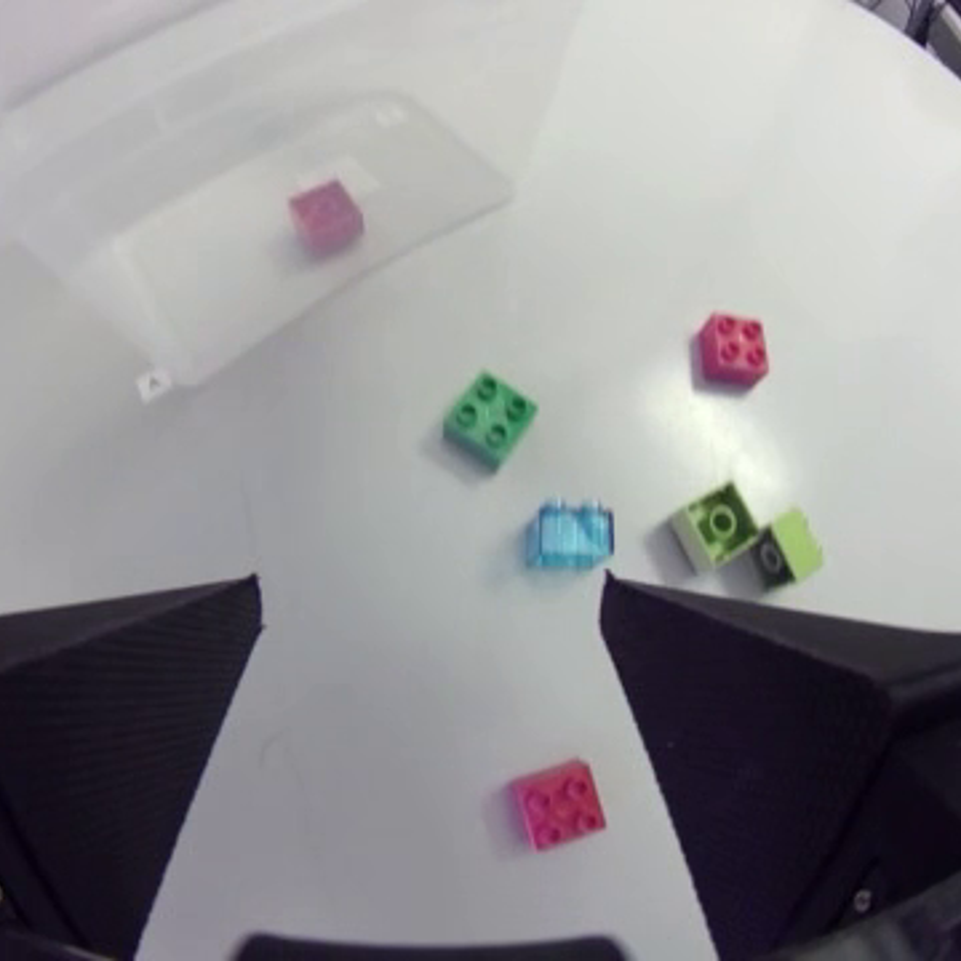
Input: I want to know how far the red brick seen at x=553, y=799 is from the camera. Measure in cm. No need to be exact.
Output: 21 centimetres.
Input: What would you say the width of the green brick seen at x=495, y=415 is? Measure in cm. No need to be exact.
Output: Maybe 3 centimetres.
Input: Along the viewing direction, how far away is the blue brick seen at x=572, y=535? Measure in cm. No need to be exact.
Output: The depth is 24 centimetres.
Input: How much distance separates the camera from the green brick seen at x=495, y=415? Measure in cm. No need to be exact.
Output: I'd say 27 centimetres.
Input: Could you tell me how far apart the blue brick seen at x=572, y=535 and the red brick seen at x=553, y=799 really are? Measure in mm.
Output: approx 110 millimetres
